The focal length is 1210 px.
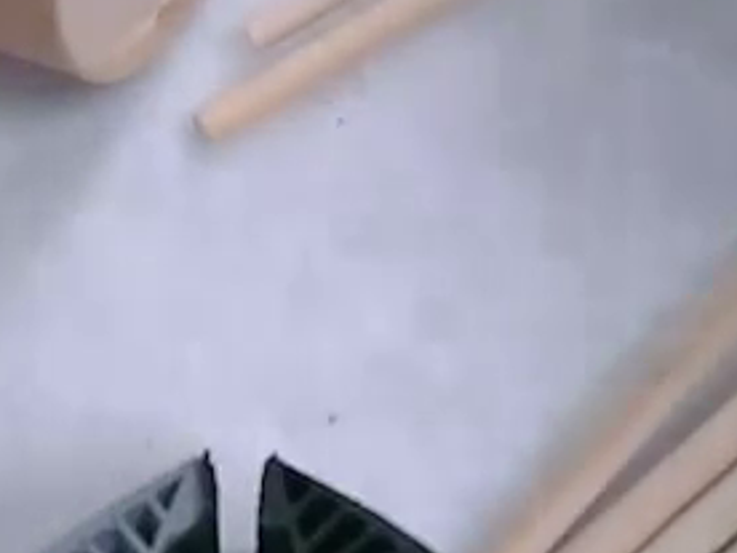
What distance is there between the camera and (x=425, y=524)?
14.6 cm

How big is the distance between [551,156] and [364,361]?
0.03 m

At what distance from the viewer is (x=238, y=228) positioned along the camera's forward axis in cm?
15.4

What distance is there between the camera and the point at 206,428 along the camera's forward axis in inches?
5.91

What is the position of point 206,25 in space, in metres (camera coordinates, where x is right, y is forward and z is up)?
(-0.021, 0.159, 0.033)

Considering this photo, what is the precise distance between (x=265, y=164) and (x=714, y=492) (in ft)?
0.22

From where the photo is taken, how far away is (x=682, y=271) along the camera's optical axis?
0.485 ft

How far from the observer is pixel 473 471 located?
0.480 ft

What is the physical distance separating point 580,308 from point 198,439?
0.161ft

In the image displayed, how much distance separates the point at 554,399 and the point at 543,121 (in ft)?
0.11

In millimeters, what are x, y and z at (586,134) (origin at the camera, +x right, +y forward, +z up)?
(27, 152, 17)

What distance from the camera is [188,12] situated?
0.518ft

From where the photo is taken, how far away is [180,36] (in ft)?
0.52

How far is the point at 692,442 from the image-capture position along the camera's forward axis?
0.470ft

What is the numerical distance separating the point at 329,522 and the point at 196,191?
0.05 m

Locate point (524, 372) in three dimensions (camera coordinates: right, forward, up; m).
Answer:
(0.019, 0.148, -0.011)

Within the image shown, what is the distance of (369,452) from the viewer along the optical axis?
148 millimetres

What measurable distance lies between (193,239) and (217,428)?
24 mm
